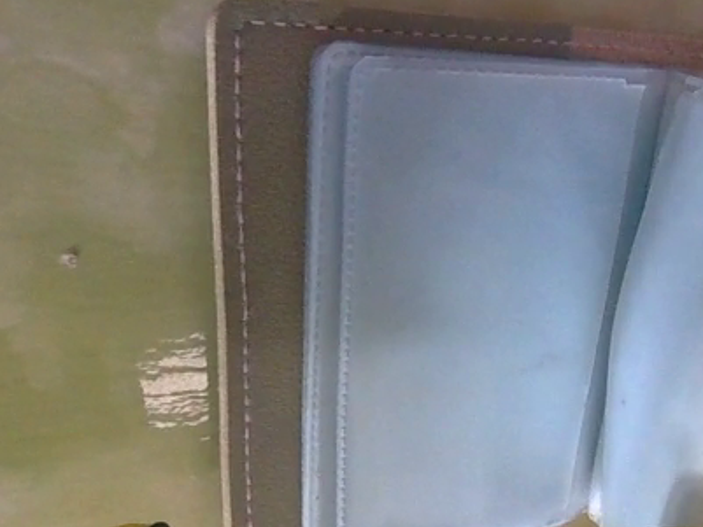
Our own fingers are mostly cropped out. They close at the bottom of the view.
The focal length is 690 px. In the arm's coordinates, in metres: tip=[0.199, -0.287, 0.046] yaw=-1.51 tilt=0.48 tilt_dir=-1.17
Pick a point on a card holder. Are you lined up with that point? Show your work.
Card holder: at (269, 321)
Spot straight below the gripper: (343, 432)
Offset right in the image ~ -0.011 m
Offset up in the image ~ 0.022 m
Image right, in the arm's axes = (cos(yaw), sin(yaw)) = (cos(-1.51), sin(-1.51)) = (0.061, -0.998)
Image up, in the arm's axes = (-sin(yaw), cos(yaw)) = (0.998, 0.061)
Move = offset right * image right + offset up * image up = -0.011 * (0.061, -0.998) + 0.022 * (0.998, 0.061) = (0.021, 0.012) m
Target = tip + move = (0.199, -0.287) + (0.021, 0.012) = (0.220, -0.275) m
Distance to move = sqrt(0.021**2 + 0.012**2) = 0.024 m
Lined up (within 0.02 m)? 0.024 >= 0.02, so no
